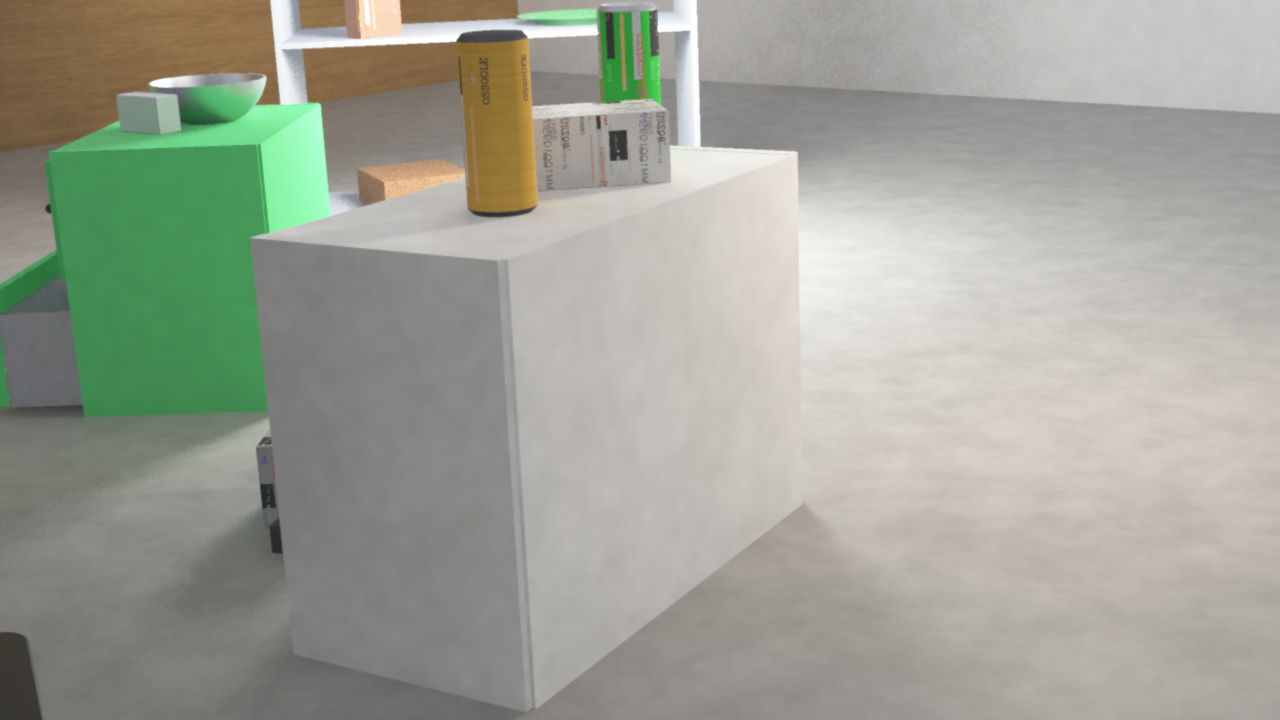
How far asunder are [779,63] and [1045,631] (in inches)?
138.42

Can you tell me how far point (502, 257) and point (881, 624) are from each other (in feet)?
1.439

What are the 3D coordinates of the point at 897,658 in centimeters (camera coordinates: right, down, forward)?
(19.2, 22.3, 126.7)

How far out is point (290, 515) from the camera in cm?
127.8

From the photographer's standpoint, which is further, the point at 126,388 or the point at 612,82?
the point at 126,388

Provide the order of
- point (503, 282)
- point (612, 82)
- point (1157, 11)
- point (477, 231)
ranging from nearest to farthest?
point (503, 282), point (477, 231), point (612, 82), point (1157, 11)

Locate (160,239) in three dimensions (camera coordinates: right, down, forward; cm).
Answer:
(-53.1, -13.3, 188.1)

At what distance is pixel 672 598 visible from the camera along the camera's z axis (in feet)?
4.516

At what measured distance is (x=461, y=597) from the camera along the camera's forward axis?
1211 millimetres

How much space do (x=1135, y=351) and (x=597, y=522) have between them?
3.269 ft

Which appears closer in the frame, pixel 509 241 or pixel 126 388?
pixel 509 241

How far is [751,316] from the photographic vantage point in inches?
57.00

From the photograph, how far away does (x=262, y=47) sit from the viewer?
14.933ft

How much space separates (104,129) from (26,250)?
37.40 inches

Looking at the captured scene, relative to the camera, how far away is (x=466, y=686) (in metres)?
1.231

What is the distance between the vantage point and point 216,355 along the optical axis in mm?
1917

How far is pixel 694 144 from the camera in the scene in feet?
9.816
